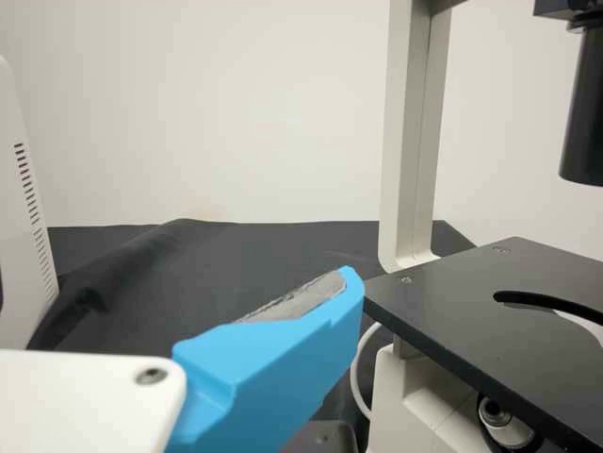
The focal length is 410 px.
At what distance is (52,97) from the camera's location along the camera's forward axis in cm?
118.0

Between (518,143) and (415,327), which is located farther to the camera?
(518,143)

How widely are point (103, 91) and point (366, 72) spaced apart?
2.398 feet

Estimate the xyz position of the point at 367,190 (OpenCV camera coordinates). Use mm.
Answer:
(209, -111, 1218)

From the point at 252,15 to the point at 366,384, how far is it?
95.2cm

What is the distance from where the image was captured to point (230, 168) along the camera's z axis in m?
1.22

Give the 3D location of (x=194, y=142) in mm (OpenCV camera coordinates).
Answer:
(-299, -245, 1193)

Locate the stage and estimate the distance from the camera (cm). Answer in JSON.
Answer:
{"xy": [490, 302], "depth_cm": 25.3}

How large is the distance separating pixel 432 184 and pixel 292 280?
0.53 m

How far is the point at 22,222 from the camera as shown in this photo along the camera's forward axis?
0.55 meters

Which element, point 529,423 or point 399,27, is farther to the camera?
point 399,27

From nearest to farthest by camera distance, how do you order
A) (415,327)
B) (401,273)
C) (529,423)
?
1. (529,423)
2. (415,327)
3. (401,273)

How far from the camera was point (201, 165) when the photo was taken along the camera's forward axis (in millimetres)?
1219

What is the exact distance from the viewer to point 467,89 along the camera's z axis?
1.04 metres

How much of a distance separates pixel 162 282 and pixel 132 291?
62 millimetres

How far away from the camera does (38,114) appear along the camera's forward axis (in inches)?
47.38

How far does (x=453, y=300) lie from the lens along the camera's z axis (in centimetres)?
25.6

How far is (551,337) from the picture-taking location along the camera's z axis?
8.51 inches
